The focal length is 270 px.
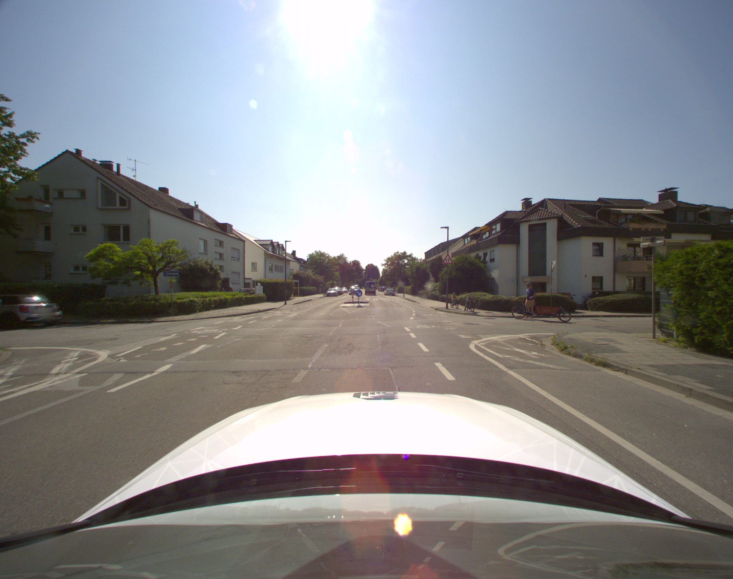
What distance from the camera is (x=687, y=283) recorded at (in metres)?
6.48

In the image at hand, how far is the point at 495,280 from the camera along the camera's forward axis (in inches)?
1086

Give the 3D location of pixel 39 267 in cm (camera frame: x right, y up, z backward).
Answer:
(-2480, 149, -2047)

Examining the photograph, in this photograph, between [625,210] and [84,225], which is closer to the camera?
[84,225]

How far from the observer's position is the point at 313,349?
267 inches

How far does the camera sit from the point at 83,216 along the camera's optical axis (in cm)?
2042

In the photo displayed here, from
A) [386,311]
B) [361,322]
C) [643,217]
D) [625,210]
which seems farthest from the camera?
[643,217]

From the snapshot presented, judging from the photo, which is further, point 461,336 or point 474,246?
point 474,246

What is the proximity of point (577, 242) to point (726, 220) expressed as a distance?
16.5 metres

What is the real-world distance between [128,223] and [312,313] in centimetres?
1640

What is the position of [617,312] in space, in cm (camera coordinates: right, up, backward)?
(1457, -142, -1625)

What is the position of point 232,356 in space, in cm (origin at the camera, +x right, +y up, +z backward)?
(-316, -153, -622)

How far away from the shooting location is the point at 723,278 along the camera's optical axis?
573 cm

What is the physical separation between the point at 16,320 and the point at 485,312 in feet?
72.1

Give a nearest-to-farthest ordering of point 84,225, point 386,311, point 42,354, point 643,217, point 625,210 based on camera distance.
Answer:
point 42,354
point 386,311
point 84,225
point 625,210
point 643,217

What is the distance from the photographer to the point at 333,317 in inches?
559

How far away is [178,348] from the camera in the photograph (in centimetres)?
708

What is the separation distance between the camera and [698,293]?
616 cm

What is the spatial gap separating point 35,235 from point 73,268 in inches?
143

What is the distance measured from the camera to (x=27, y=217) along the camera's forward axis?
20418 millimetres

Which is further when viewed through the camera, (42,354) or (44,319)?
(44,319)

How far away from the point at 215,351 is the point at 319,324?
190 inches

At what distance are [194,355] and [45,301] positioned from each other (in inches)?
496
